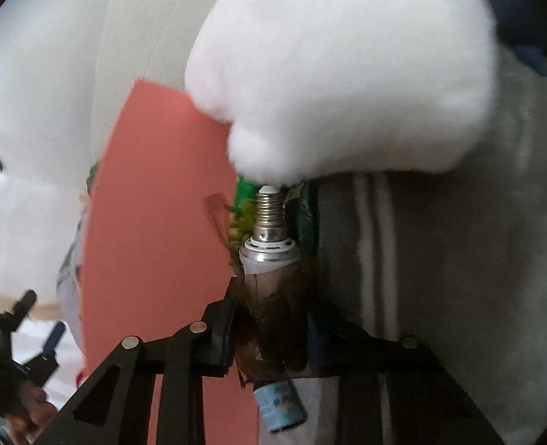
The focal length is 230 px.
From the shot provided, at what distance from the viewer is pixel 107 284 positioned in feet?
0.365

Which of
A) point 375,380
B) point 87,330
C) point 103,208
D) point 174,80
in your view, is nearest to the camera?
point 375,380

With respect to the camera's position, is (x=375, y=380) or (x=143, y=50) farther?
(x=143, y=50)

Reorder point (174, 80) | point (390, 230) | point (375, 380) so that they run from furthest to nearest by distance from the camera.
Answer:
point (174, 80) > point (390, 230) > point (375, 380)

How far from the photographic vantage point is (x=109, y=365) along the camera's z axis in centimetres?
4.8

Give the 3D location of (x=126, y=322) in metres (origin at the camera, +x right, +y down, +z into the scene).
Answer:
(-0.092, 0.062, 0.112)

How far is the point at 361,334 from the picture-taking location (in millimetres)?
71

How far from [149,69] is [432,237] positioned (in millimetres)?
851

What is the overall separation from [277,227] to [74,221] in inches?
63.48

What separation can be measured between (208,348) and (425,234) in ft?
0.264

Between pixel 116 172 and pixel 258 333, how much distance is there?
5.41 inches

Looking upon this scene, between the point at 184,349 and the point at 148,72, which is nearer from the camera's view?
the point at 184,349

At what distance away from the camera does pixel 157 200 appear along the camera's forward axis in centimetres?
14.5

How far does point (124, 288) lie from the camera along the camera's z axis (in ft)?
0.387

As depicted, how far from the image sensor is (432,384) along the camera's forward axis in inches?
1.64

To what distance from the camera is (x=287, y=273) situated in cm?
9.4

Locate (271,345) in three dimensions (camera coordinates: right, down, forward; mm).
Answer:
(-1, 52, 88)

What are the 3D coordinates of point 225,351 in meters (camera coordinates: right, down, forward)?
(-0.016, 0.043, 0.067)

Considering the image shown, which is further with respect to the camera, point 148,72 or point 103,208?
point 148,72

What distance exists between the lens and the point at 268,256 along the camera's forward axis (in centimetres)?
9.5

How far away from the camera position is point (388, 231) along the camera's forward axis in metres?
0.072

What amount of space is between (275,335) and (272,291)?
19mm

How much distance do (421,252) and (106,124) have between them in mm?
1182
